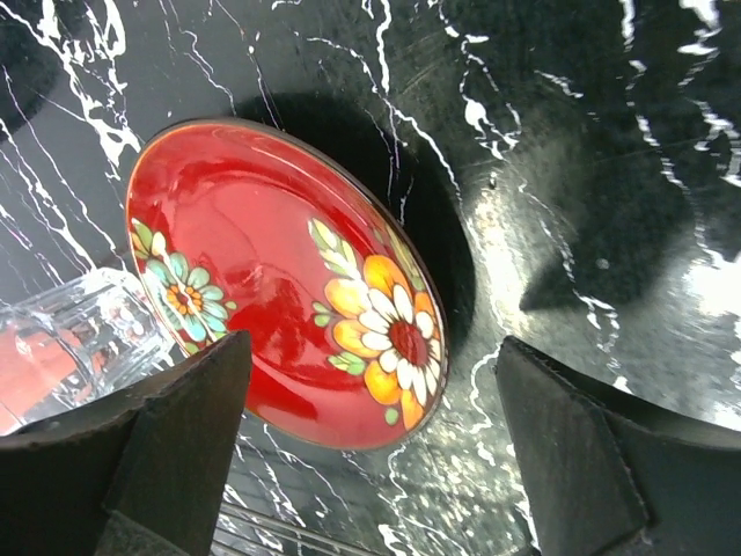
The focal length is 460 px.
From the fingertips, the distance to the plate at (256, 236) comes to 7 centimetres.
